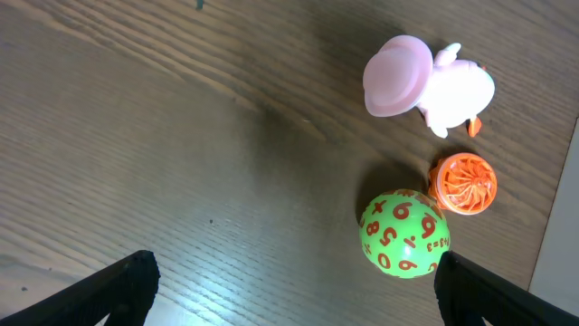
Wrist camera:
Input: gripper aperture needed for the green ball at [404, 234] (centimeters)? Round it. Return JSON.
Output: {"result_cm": 6}
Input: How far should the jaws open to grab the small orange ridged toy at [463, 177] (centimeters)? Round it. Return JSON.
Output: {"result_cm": 5}
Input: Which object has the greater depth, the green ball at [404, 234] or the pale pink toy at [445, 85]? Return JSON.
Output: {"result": "pale pink toy"}
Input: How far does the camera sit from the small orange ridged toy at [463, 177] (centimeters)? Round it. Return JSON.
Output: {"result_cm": 24}
